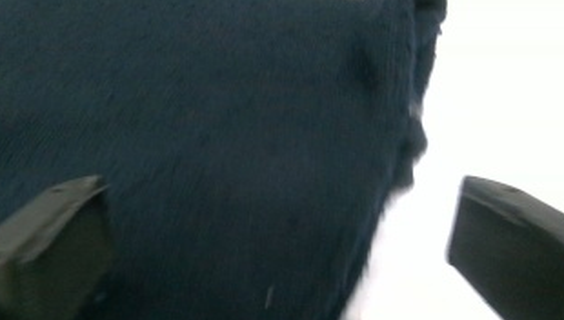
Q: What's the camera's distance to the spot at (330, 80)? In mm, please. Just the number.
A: 178
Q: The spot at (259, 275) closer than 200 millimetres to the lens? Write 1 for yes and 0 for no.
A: 1
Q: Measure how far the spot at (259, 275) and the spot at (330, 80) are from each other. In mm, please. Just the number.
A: 98
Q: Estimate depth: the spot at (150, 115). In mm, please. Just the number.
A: 162
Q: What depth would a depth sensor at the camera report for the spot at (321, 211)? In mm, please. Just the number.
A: 129
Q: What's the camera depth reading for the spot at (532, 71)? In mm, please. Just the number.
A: 210
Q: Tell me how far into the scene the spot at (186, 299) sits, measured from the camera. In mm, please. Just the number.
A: 107
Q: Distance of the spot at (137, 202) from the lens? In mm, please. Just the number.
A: 128
